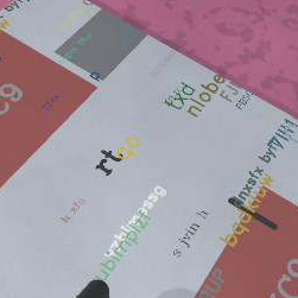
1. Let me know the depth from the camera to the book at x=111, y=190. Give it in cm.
17.1 cm
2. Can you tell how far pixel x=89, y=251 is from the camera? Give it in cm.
15.9 cm
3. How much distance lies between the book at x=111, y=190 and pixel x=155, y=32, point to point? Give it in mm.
95 mm
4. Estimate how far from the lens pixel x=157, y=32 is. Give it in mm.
228 mm
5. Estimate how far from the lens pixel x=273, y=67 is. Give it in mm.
219 mm
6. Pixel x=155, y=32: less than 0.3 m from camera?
yes
